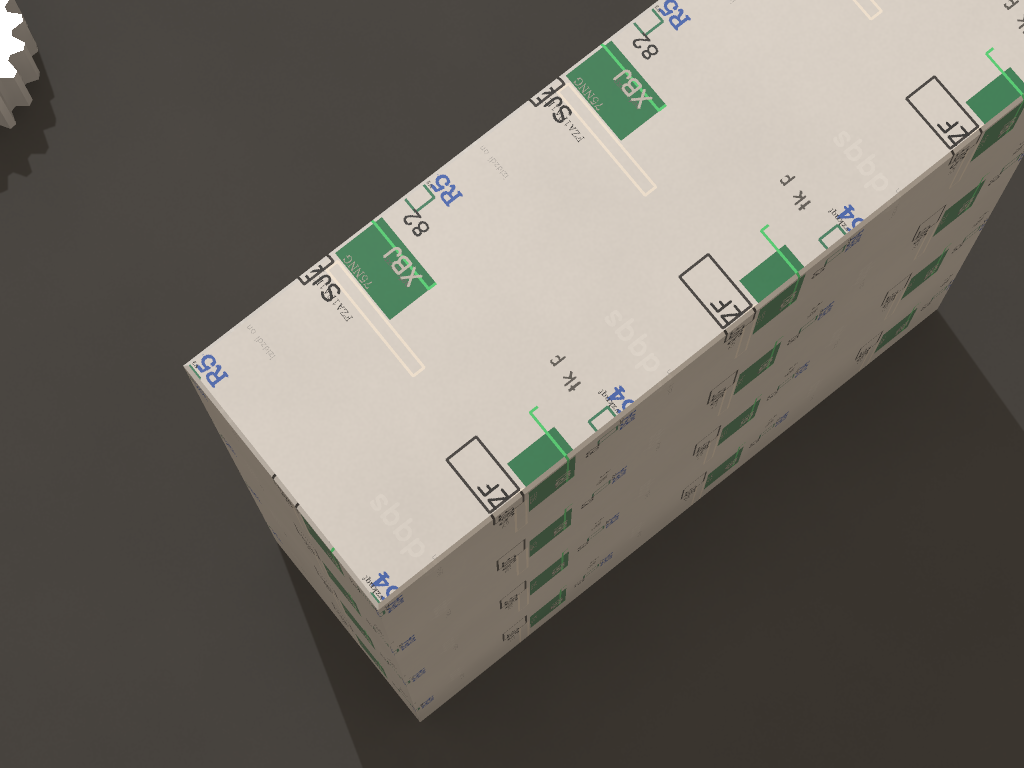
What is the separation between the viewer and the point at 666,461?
62.5 cm

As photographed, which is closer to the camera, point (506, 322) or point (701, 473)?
point (506, 322)

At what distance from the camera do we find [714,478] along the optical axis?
0.712 metres

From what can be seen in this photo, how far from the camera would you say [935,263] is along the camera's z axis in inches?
25.89

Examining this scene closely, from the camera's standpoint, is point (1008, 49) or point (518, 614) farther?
point (518, 614)

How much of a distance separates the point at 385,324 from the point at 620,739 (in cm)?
21.2

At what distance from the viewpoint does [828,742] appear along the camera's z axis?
0.715m

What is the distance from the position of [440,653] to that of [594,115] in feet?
0.474

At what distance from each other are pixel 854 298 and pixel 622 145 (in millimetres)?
92

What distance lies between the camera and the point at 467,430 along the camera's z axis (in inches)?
20.86

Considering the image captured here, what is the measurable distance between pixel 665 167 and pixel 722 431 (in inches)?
4.71

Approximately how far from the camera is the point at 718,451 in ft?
2.207

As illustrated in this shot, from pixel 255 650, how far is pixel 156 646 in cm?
2.5

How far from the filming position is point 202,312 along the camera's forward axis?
73.9 cm

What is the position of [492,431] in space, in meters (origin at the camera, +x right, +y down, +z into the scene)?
(-0.004, 0.009, 0.530)

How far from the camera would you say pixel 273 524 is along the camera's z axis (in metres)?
0.670

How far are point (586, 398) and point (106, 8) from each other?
0.274m

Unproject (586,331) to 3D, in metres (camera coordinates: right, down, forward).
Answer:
(0.014, -0.010, 0.534)

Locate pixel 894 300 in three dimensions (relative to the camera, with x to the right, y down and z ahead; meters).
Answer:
(0.087, -0.019, 0.663)

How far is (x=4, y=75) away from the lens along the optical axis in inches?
28.70

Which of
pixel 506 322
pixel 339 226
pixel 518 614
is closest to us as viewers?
pixel 506 322

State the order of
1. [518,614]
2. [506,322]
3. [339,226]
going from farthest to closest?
[339,226] > [518,614] > [506,322]
